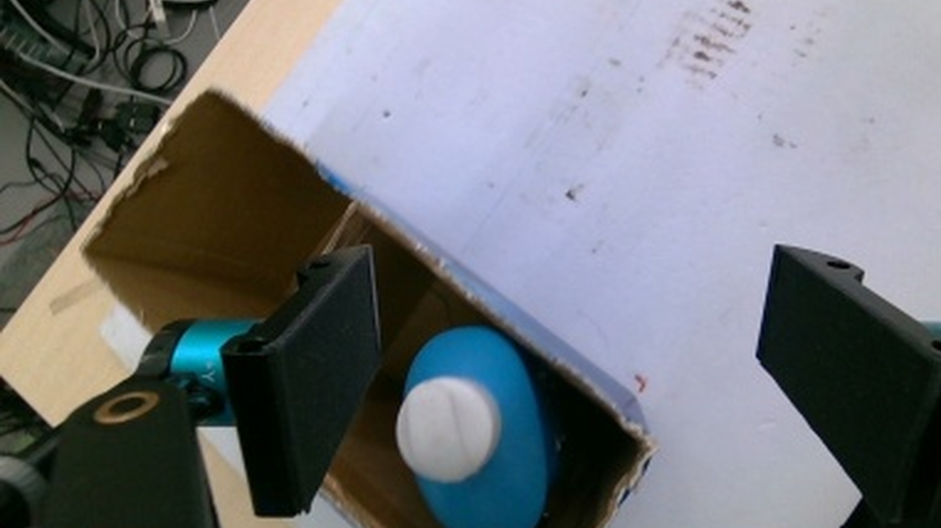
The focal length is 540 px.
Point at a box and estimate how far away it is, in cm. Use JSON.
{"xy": [211, 230], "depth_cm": 29.6}
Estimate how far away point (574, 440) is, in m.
0.33
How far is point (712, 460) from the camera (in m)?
0.34
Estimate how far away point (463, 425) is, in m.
0.17
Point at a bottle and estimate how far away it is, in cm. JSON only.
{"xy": [480, 465], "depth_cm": 17.2}
